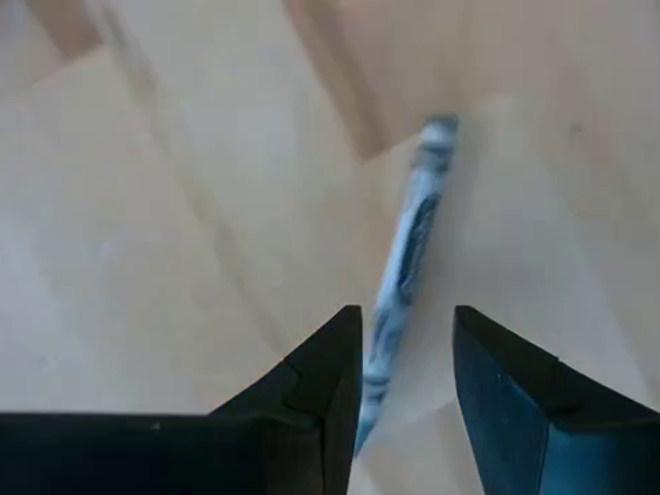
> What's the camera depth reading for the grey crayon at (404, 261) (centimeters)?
Maybe 11.8 cm.
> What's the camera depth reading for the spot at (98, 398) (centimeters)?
Maybe 12.6 cm.
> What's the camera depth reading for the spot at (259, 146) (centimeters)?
Maybe 11.9 cm.
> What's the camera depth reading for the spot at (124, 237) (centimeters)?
Maybe 12.2 cm.
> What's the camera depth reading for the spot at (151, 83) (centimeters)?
Maybe 11.9 cm.
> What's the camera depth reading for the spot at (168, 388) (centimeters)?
Maybe 12.5 cm.
